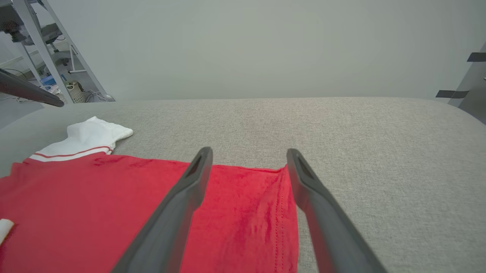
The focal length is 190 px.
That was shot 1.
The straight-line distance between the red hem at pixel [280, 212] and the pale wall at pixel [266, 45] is 44.8 centimetres.
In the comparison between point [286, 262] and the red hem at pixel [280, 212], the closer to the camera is point [286, 262].
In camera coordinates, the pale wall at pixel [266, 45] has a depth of 49.1 centimetres.
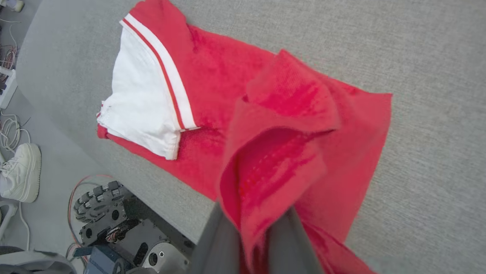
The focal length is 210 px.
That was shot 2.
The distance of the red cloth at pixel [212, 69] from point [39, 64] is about 43.6 centimetres.
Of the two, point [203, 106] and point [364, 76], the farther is point [203, 106].
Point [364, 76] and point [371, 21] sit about 5.0 centimetres from each other.
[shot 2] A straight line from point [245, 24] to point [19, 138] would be 163.7 centimetres long.
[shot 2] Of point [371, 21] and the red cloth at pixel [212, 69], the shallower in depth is point [371, 21].
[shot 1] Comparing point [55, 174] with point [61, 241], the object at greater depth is point [55, 174].
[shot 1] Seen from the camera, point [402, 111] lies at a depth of 30.1 centimetres.
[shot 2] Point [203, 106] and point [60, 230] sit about 108.6 centimetres from each other.
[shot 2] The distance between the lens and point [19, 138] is 118.0 centimetres.
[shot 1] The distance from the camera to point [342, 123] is 28.7 centimetres.
